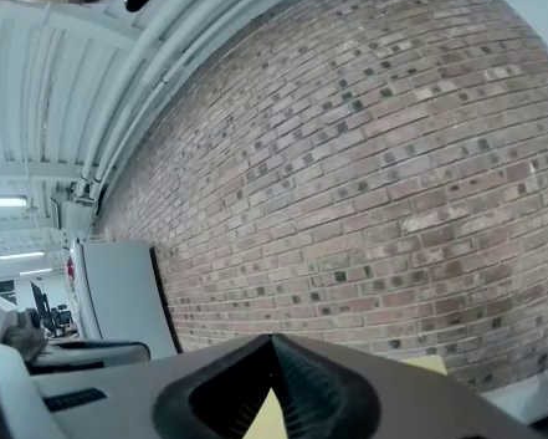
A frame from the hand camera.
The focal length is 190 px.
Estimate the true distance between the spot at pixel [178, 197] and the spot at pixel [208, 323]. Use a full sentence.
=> The distance of the spot at pixel [178, 197] from the spot at pixel [208, 323] is about 33.7 in.
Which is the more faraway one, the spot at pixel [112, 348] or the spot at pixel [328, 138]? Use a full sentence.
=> Of the spot at pixel [112, 348] and the spot at pixel [328, 138], the camera is farther from the spot at pixel [328, 138].
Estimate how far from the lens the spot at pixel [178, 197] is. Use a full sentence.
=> The photo places the spot at pixel [178, 197] at a depth of 46.6 in.
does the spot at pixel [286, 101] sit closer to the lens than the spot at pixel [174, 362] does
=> no
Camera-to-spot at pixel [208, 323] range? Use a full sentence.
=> The spot at pixel [208, 323] is at a depth of 40.5 in.
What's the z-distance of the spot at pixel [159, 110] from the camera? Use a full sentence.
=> The spot at pixel [159, 110] is at a depth of 55.8 in.
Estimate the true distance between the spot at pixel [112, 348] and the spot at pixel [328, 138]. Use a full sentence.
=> The straight-line distance between the spot at pixel [112, 348] and the spot at pixel [328, 138] is 31.7 in.
